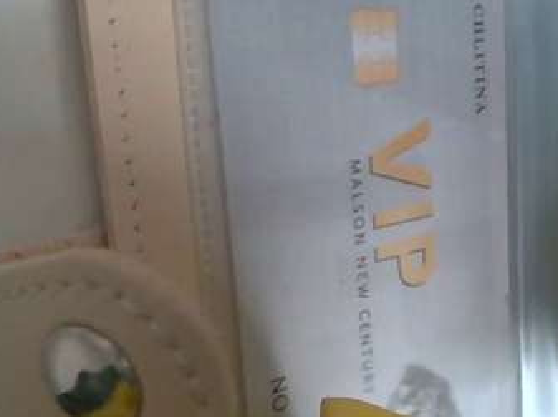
Locate the credit card with one point.
x=356, y=267

